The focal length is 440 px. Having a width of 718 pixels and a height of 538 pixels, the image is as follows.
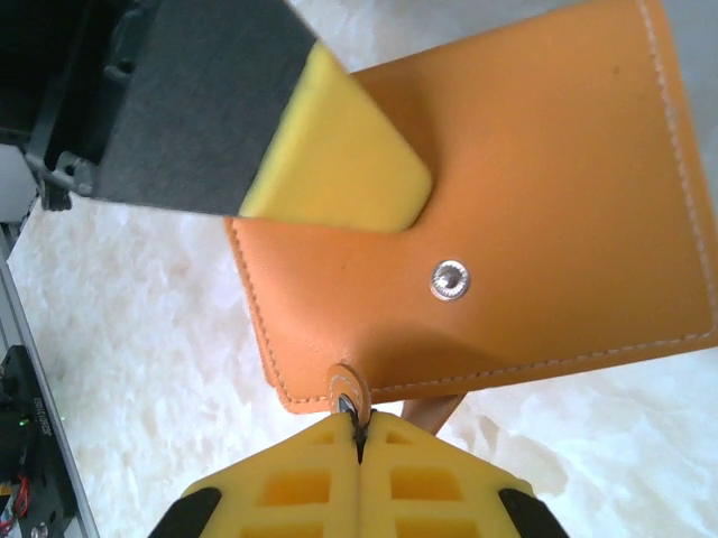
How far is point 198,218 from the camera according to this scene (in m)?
0.322

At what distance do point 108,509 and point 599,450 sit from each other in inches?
13.43

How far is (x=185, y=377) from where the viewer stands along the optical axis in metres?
0.302

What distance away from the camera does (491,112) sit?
0.096 m

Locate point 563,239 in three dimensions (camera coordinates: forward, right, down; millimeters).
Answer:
(95, 44, -7)

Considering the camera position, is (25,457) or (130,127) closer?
(130,127)

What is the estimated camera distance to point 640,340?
9.3cm

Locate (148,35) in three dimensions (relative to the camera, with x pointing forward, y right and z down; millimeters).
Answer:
(79, -38, -43)

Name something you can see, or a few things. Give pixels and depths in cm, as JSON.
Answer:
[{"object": "round metal snap stud", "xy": [449, 278], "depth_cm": 10.1}]

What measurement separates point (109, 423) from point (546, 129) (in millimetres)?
376

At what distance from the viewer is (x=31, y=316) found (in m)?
0.450

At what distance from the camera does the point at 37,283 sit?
456 millimetres

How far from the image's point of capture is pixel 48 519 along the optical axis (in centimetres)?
35.5

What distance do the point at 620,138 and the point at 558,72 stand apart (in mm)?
19

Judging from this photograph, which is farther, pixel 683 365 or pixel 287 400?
pixel 683 365

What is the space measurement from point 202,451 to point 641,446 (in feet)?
0.799

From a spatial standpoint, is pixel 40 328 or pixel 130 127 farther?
pixel 40 328

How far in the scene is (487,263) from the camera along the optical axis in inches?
3.89
